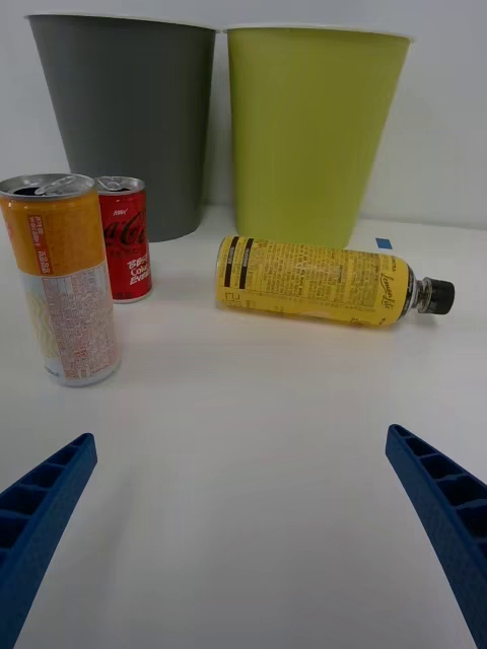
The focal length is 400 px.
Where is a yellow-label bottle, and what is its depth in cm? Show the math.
Location: (318, 281)
Edges: (216, 271), (453, 299)
Span in pixels = √((453 − 216)² + (299 − 271)²) = 239 px
True span ≈ 20.5 cm
Distance = focal length × true span / span in pixels = 400 × 20.5 / 239 = 34.3 cm
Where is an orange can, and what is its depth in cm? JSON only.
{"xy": [63, 277], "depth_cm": 23.1}
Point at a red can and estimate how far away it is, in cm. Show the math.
Location: (126, 238)
Edges: (119, 177), (136, 299)
Span in pixels = √((136 − 119)² + (299 − 177)²) = 123 px
True span ≈ 11.0 cm
Distance = focal length × true span / span in pixels = 400 × 11.0 / 123 = 35.8 cm
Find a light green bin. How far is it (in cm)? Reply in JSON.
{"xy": [309, 132], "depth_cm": 40.9}
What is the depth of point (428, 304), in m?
0.343
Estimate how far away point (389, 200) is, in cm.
61.6
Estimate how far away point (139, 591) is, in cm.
17.4
